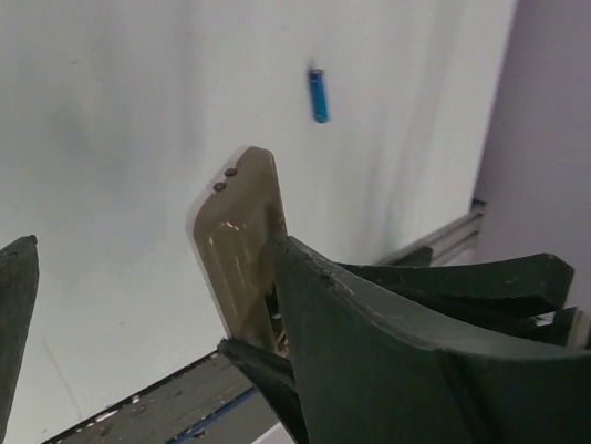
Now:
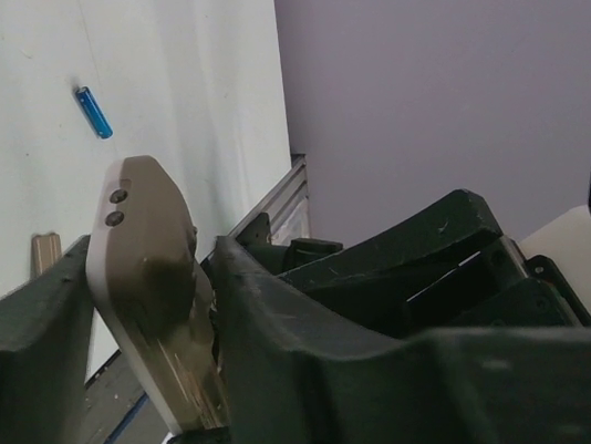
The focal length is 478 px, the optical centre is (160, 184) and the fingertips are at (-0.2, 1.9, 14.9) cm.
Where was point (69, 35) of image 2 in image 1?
[322, 17]
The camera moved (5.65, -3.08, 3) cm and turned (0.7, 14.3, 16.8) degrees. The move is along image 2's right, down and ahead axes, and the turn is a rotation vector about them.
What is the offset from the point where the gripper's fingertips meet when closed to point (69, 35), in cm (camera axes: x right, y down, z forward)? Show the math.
Same point in image 1: (322, 17)
Lens distortion: small
Without the rotation = (322, 17) rotated by (-0.7, -14.3, -16.8) degrees = (147, 9)
Disparity in x = 147 - 69 = 78 px
Pixels from centre = 147 - 160 = -13 px
Depth = (focal length * move right - pixels from centre * move ahead) / disparity = (478 * 5.65 - (-13) * 3) / 78 = (2700.7 - (-39)) / 78 = 2739.7 / 78 = 35.1 cm
Right of the camera = (x - centre x) * depth / focal length = (69 - 160) * 35.1 / 478 = -6.7 cm
Down from the camera = (y - centre y) * depth / focal length = (35 - 184) * 35.1 / 478 = -10.9 cm
Offset = (right, down, depth) - fingertips = (-6.7, -10.9, 35.1) - (-0.2, 1.9, 14.9) = (-6.5, -12.8, 20.2) cm
Would closing now pinch that exact spot? no
